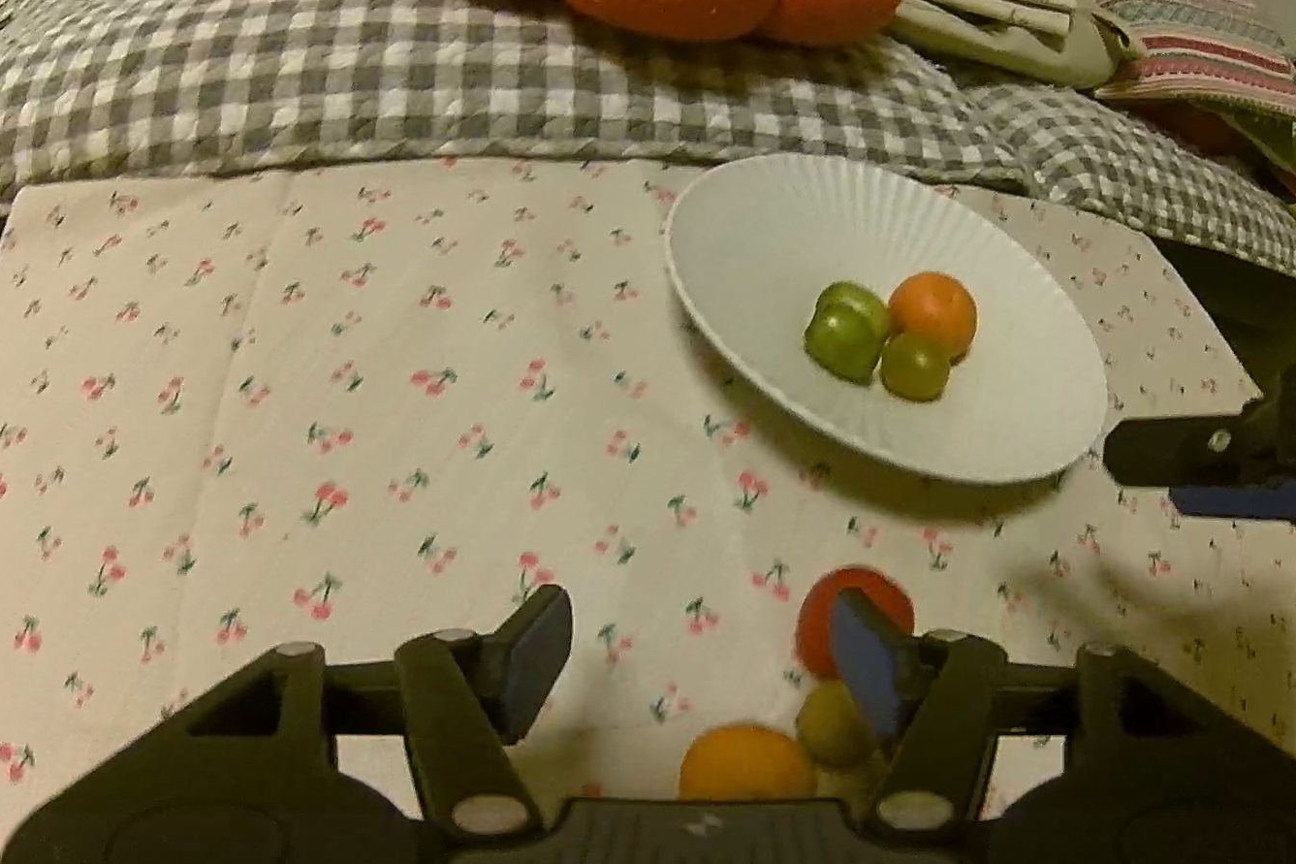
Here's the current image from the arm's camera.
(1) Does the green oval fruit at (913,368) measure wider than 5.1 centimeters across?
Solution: No
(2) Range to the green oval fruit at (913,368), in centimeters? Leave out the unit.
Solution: 29.7
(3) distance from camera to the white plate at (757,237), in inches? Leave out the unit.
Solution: 13.0
